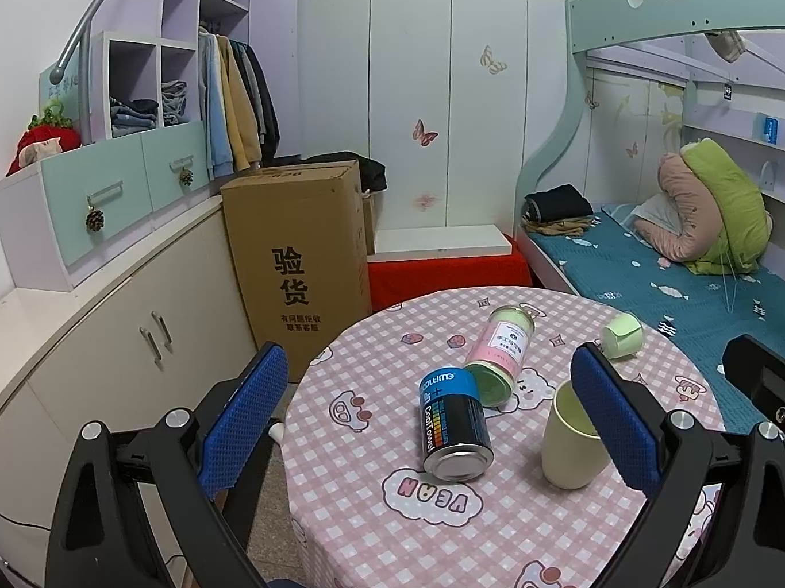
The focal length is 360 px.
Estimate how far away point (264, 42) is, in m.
1.374
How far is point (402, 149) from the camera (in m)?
1.737
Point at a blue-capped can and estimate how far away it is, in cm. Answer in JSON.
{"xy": [457, 441], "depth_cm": 27.7}
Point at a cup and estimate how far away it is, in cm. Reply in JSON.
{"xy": [575, 455], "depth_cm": 24.0}
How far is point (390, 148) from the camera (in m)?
1.729
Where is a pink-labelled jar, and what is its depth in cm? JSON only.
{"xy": [499, 351], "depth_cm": 39.1}
